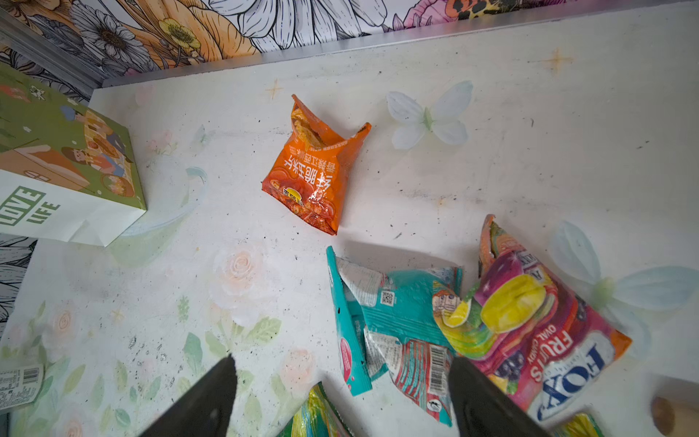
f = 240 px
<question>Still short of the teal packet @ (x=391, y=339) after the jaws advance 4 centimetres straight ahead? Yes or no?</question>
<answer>Yes</answer>
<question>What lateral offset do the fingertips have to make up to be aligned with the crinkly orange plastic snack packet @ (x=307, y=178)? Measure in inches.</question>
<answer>It comes to 1.5 inches left.</answer>
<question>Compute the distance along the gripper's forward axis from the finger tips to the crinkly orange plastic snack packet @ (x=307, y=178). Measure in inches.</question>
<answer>The crinkly orange plastic snack packet @ (x=307, y=178): 8.6 inches.</answer>
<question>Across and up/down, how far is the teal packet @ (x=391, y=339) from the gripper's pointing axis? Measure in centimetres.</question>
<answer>The in-plane displacement from the gripper axis to the teal packet @ (x=391, y=339) amounts to 4.4 centimetres right and 8.2 centimetres down.</answer>
